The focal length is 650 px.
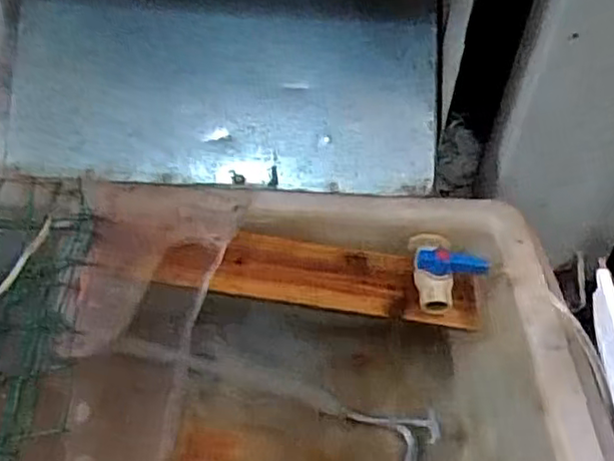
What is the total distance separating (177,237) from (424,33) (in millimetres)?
396

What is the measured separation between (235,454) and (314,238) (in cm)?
25.8

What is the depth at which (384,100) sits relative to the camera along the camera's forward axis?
79.3 centimetres

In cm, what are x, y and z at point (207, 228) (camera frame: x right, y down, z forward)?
(-11.1, -0.2, 73.6)

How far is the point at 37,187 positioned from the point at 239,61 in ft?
0.91

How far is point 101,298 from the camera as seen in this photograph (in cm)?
66.4

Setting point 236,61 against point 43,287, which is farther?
point 236,61

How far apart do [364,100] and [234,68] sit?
16.1 cm

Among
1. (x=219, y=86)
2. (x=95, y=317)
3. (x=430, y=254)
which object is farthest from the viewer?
(x=219, y=86)

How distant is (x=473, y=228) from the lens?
2.469 ft

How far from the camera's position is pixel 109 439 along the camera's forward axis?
0.61 meters

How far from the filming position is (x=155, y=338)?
783 millimetres

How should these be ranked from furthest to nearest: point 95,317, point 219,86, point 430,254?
point 219,86
point 430,254
point 95,317

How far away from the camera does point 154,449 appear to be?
699 millimetres

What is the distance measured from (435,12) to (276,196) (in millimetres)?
314

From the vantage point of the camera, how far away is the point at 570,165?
0.81m

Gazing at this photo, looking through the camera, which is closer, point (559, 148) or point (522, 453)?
point (522, 453)

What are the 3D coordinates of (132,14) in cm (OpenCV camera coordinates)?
(-21.2, -26.2, 79.6)

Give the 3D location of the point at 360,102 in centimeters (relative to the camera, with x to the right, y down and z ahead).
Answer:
(6.5, -15.5, 79.1)

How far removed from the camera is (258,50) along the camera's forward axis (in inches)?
30.96

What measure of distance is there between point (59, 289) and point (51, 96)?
26.0 cm

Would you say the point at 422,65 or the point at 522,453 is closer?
the point at 522,453

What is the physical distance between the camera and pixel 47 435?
0.56 meters
